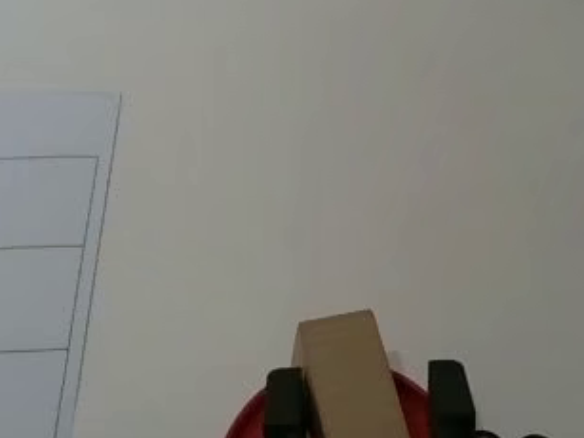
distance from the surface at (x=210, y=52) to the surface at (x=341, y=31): 0.05 metres
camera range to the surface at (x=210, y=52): 0.28 metres
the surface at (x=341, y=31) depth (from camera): 0.27 metres
